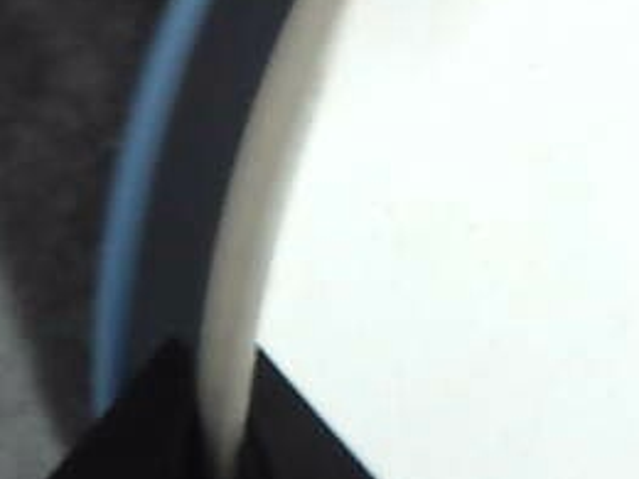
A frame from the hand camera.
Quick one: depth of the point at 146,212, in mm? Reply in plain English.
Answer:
The point at 146,212 lies at roughly 147 millimeters from the camera.
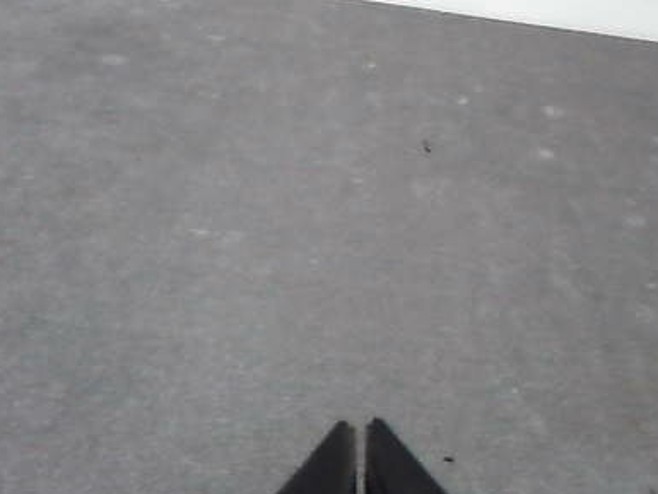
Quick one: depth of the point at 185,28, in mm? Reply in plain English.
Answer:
The point at 185,28 lies at roughly 606 millimeters from the camera.
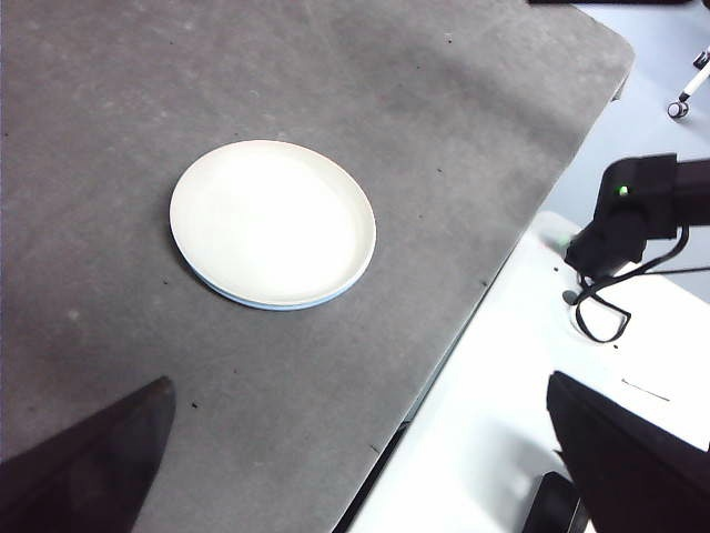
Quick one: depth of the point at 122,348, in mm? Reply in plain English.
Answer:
The point at 122,348 lies at roughly 441 millimeters from the camera.
